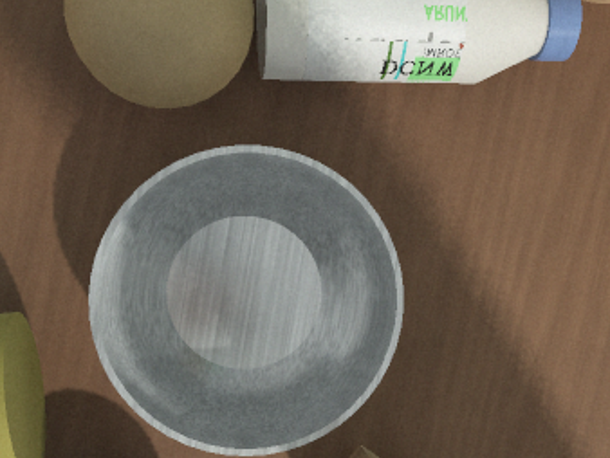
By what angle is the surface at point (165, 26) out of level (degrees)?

22 deg.

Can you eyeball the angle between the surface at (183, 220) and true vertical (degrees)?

50 deg.

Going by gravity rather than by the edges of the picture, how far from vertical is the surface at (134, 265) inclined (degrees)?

39 deg.

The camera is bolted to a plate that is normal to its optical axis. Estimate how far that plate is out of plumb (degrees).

83 deg.

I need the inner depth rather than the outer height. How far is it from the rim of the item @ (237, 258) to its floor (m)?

0.043 m.

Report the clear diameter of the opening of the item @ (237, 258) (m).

0.109 m.

